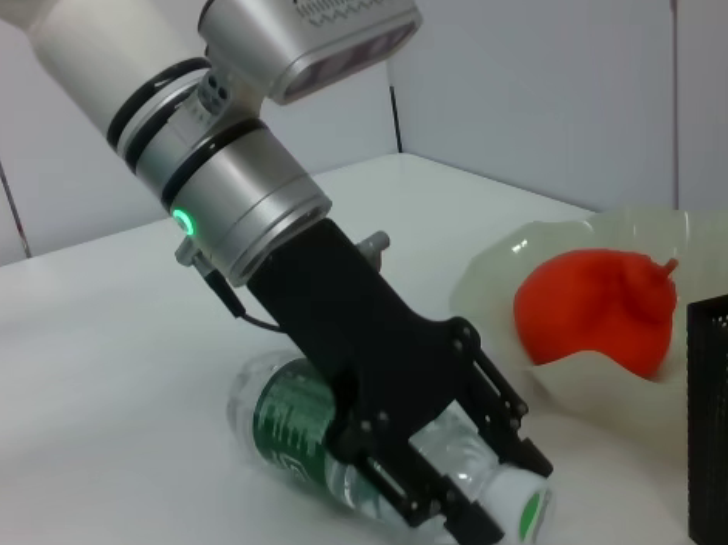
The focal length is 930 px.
Operator: Could you estimate how far the point at (631, 216) is from the camera, in m?
Robot: 0.62
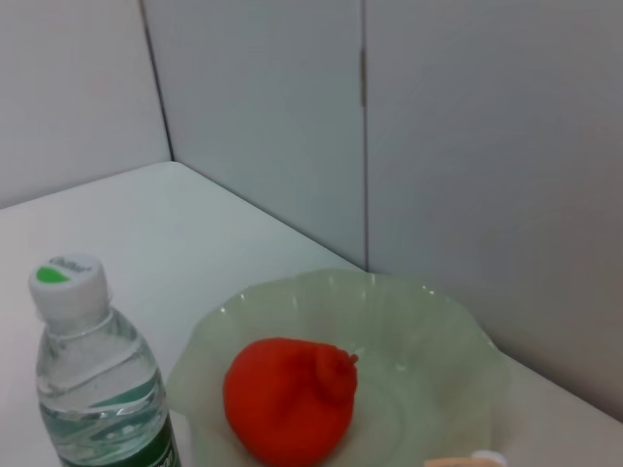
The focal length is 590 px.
Operator: Could you estimate how far the point at (0, 233) is from the camera, in m?
Robot: 0.70
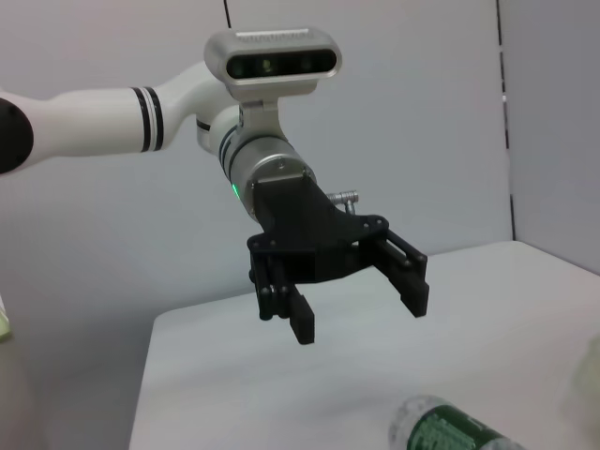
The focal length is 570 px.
Operator: Could you estimate how far the point at (153, 154) is from the camera, in m?
Robot: 0.84
